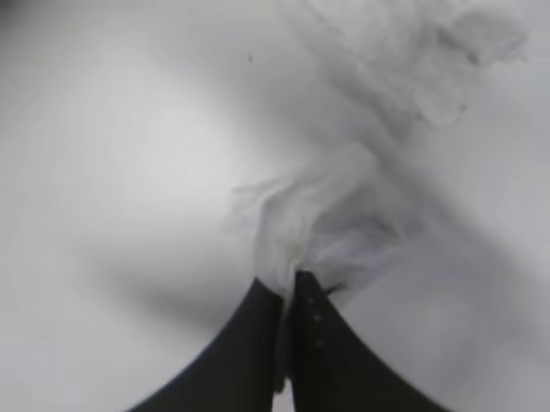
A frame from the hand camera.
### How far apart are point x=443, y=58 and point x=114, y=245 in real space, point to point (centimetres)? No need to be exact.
13 centimetres

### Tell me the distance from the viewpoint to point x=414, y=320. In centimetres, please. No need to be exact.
16 centimetres

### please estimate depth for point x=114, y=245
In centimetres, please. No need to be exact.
15 centimetres

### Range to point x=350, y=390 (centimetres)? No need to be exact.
7 centimetres

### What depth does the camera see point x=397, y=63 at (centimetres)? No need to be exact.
14 centimetres

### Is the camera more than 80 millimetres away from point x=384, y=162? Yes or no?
yes

